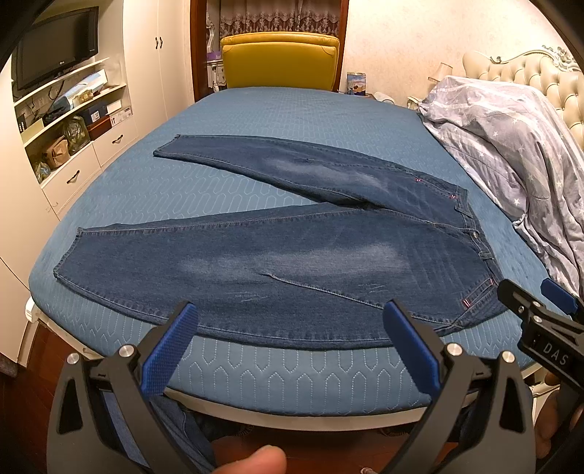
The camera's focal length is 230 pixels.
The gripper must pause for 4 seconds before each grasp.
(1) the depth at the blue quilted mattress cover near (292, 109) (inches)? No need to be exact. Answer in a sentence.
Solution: I'd estimate 37 inches.
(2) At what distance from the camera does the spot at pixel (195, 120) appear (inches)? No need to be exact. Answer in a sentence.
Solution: It's about 33 inches away.
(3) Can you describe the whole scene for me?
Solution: A pair of dark denim jeans is laid out sideways on a large blue bed in a bedroom, with black gripper fingers with blue pads in the foreground. On the left are cream cabinets with a television and cluttered shelves, and a yellow padded backrest stands beyond the bed. On the right, a shiny silvery-grey cover is bunched up near a cream headboard.
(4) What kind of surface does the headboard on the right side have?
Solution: Cream, padded and button-tufted
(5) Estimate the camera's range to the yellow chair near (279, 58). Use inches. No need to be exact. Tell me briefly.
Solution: Roughly 49 inches from the viewpoint.
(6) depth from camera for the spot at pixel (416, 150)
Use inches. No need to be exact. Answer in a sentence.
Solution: It's about 29 inches away.
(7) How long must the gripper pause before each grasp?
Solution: 4 seconds
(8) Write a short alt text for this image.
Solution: Robot grippers reach toward dark blue jeans spread out on a blue bed in a bedroom.
